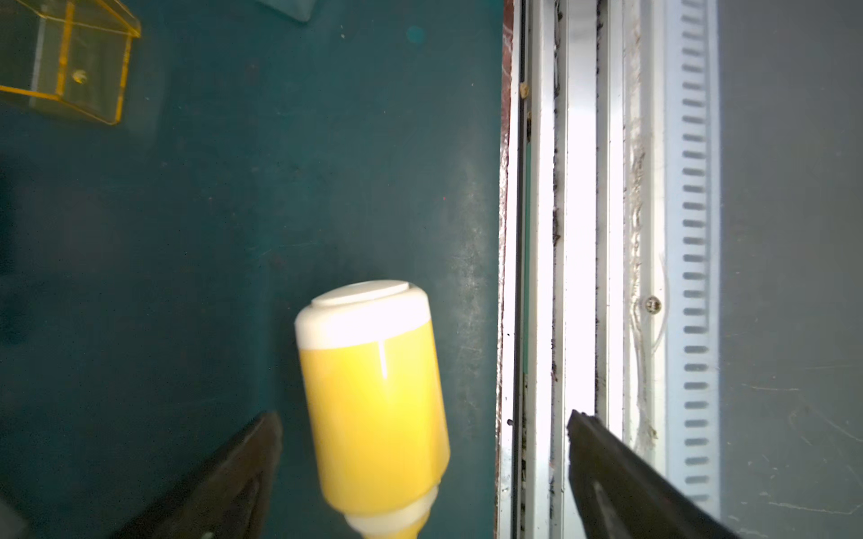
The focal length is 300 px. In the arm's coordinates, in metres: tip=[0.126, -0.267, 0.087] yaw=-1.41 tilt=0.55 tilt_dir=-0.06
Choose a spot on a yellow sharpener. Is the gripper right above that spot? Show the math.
Yellow sharpener: pixel (374, 396)
Spot straight below the gripper: (426, 426)
Error right in the picture: about -0.016 m
Error up in the picture: about 0.012 m
Picture right, in the arm's axes = (cos(yaw), sin(yaw)) = (cos(-1.41), sin(-1.41)) = (0.160, -0.987)
Picture up, in the arm's axes = (-sin(yaw), cos(yaw)) = (0.987, 0.160)
Move = error right * picture right + error up * picture up = -0.016 * (0.160, -0.987) + 0.012 * (0.987, 0.160) = (0.009, 0.018) m
New position = tip + move = (0.126, -0.267) + (0.009, 0.018) = (0.135, -0.249) m
Distance to move = sqrt(0.009^2 + 0.018^2) = 0.02012 m
Lined up (within 0.02 m)? 0.02012 >= 0.02, so no
